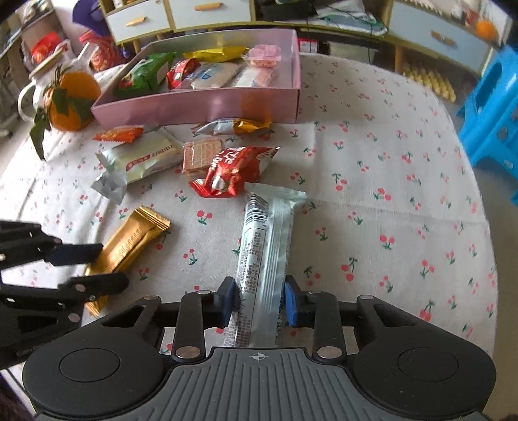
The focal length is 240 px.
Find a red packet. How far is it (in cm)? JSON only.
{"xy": [233, 173], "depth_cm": 17.6}
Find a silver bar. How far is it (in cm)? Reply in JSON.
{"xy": [265, 249], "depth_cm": 13.6}
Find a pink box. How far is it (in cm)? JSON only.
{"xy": [201, 104], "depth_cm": 22.5}
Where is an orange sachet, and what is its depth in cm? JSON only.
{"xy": [118, 133], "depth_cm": 20.1}
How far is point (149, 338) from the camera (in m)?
0.067
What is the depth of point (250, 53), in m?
0.247
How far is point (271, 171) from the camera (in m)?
0.215
